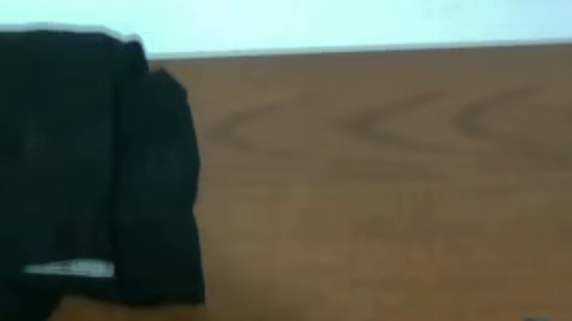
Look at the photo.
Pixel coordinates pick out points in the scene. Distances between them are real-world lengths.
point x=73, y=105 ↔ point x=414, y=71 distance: 31.1 cm.
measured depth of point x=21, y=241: 38.9 cm.
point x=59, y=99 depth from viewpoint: 45.9 cm.
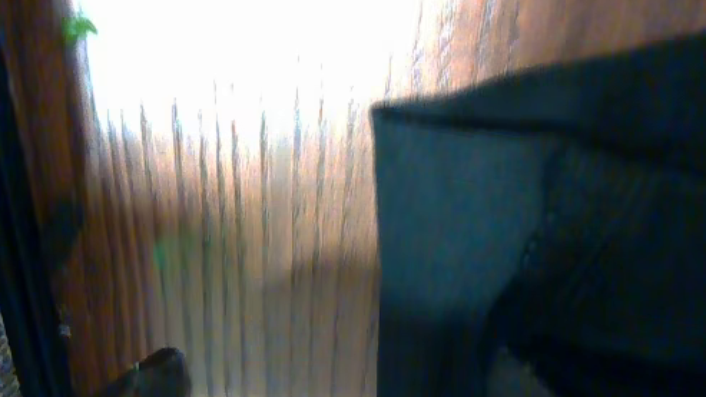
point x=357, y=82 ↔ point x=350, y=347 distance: 6.5 cm.
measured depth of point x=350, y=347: 11.6 cm.
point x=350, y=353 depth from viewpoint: 11.6 cm.
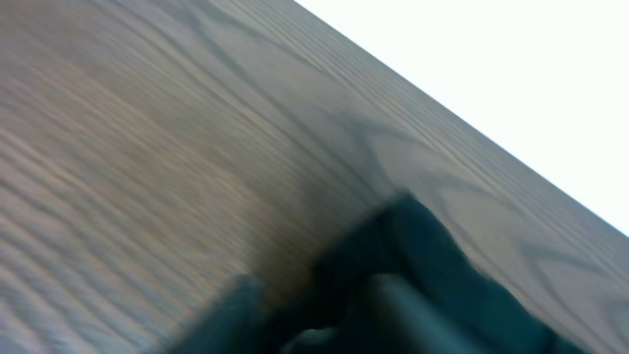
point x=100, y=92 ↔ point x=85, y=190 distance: 7.8 cm.
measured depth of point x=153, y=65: 25.6 cm.
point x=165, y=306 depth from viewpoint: 19.0 cm.
